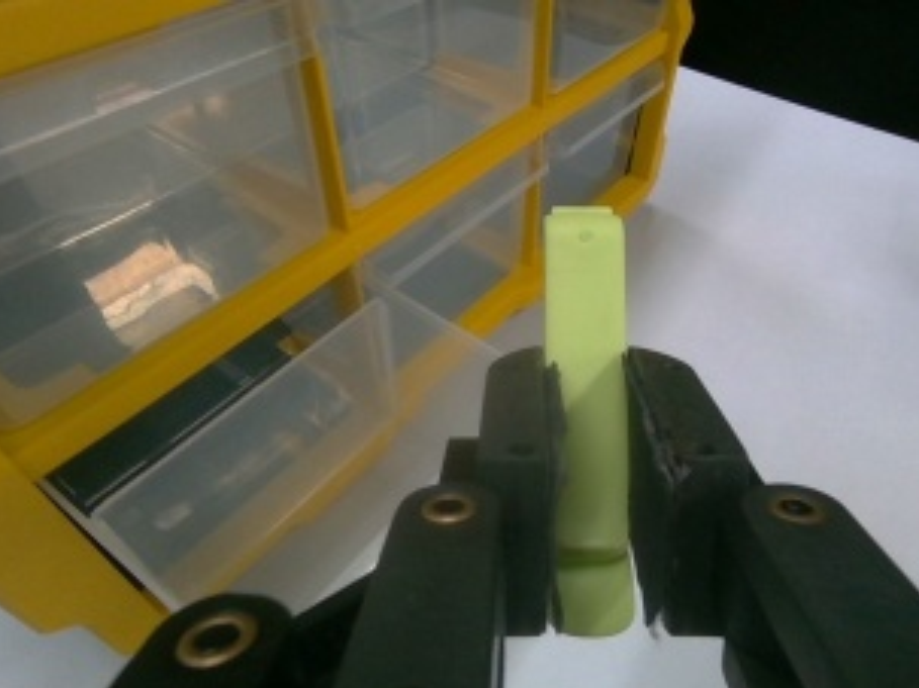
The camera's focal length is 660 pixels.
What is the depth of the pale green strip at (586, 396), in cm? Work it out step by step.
Real size ~ 5.8 cm
Endpoints: (583, 207), (591, 634)
Size in the image = sqrt((591 - 583)**2 + (634 - 207)**2) = 427 px
Depth = focal length * real size / size in the image = 660 * 5.8 / 427 = 9.0 cm
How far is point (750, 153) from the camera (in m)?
0.512
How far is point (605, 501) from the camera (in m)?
0.088
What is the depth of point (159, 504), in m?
0.195
